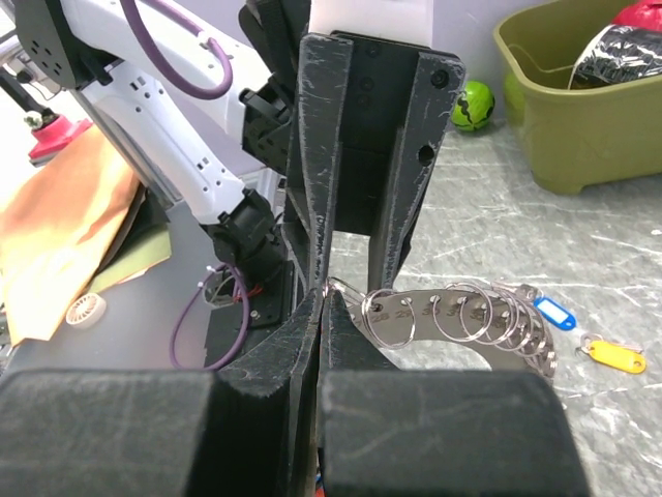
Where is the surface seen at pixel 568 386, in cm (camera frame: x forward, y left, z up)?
(40.0, -22.9, -13.9)

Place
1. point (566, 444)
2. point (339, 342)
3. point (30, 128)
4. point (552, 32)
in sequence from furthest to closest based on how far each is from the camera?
1. point (30, 128)
2. point (552, 32)
3. point (339, 342)
4. point (566, 444)

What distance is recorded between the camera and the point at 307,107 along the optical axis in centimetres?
17.5

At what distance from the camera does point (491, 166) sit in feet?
2.135

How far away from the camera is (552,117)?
0.479 meters

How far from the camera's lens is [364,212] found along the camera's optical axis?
0.226 m

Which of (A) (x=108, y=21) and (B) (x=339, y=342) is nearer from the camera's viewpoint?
(B) (x=339, y=342)

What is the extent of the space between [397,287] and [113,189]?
0.659 meters

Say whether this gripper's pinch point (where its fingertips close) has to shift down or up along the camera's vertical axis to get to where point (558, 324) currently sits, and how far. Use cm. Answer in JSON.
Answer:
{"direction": "down", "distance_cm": 6.7}

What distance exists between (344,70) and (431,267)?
16.10 inches

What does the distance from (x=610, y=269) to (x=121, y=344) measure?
0.681 metres

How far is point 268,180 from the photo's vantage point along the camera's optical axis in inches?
31.70

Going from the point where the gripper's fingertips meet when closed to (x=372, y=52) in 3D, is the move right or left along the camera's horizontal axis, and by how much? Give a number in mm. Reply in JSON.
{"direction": "right", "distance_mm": 20}

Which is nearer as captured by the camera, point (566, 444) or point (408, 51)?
point (566, 444)

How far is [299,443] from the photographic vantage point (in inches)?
2.41

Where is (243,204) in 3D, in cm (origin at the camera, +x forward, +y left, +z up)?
(52.5, 12.3, 5.4)

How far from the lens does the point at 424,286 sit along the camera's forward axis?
0.533 m

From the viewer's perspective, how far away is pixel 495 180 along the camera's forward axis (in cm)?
62.6

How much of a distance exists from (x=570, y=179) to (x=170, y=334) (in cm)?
60.8

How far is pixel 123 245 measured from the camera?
2.610 ft

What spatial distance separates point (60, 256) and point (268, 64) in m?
0.684

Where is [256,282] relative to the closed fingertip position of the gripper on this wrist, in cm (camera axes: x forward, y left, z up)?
(44.9, 11.6, -3.4)

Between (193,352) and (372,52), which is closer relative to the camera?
(372,52)

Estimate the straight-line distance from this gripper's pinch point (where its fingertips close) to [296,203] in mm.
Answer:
72

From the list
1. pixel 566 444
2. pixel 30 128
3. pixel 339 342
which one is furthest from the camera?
pixel 30 128

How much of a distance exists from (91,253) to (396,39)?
77.8 cm

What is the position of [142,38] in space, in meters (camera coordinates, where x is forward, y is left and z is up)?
(0.314, 0.153, 0.162)
